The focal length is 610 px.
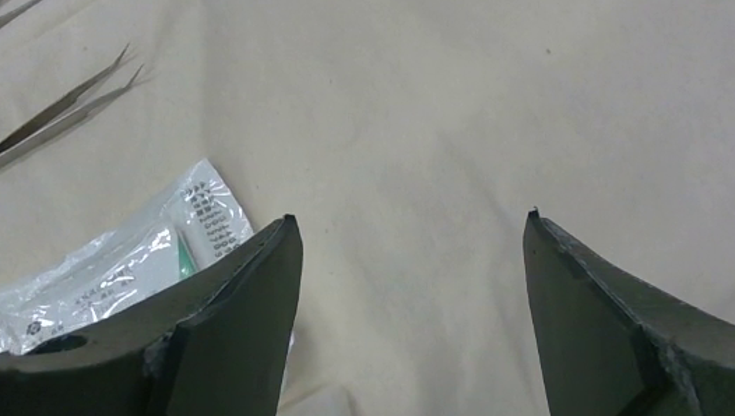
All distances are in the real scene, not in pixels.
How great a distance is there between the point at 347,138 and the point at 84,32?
0.142 meters

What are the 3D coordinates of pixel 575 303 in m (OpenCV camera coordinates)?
(0.035, 0.016, 0.102)

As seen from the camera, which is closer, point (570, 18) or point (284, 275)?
point (284, 275)

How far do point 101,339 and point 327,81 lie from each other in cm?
22.1

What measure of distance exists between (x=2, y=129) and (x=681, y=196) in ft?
1.040

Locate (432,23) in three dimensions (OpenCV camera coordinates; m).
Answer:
(0.032, -0.090, 0.287)

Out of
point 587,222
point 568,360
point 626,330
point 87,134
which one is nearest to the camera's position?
point 626,330

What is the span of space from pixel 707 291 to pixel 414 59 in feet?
0.553

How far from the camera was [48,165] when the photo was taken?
0.955ft

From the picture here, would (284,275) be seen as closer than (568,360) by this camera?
No

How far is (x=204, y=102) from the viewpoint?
0.290m

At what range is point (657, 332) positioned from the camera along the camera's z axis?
75mm

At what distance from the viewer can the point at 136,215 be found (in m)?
0.283

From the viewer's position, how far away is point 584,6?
282 mm

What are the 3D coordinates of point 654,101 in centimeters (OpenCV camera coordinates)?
(13.5, -5.0, 27.1)

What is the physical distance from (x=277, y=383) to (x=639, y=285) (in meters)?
0.074

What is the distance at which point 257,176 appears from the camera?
28.1 centimetres

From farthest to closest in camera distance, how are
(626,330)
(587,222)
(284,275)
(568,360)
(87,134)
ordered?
(87,134) → (587,222) → (284,275) → (568,360) → (626,330)

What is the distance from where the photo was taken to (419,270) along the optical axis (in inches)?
10.51

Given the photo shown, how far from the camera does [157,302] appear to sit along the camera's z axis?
0.318ft

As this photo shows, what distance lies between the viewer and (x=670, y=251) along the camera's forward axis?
259 mm

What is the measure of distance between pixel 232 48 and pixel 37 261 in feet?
0.428

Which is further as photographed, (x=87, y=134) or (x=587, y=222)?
(x=87, y=134)
